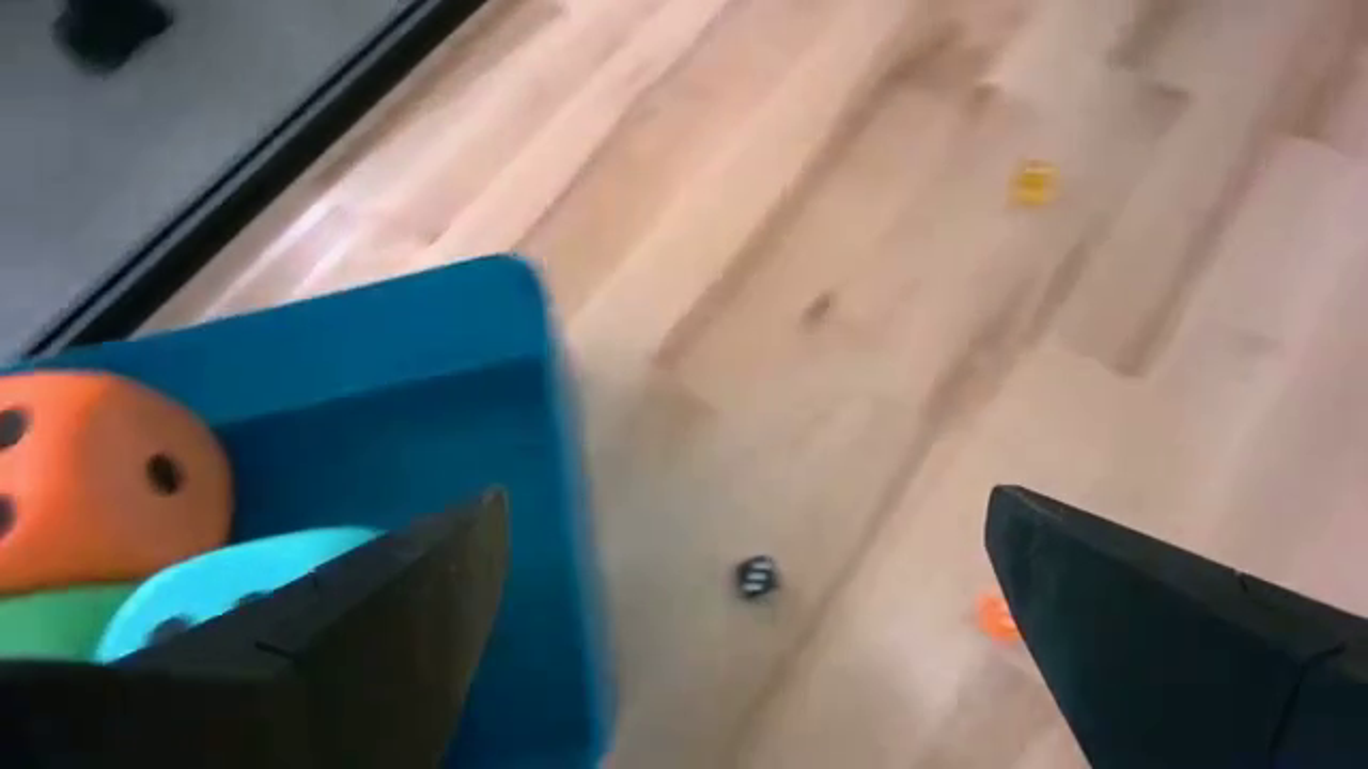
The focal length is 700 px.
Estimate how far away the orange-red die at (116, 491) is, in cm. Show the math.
True span ≈ 7.6 cm
Edges: (116, 377), (116, 579)
Span in pixels = 579 - 377 = 202 px
Distance = focal length * true span / span in pixels = 700 * 7.6 / 202 = 26.3 cm
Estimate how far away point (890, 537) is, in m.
0.27
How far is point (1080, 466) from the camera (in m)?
0.27
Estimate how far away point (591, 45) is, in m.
0.39
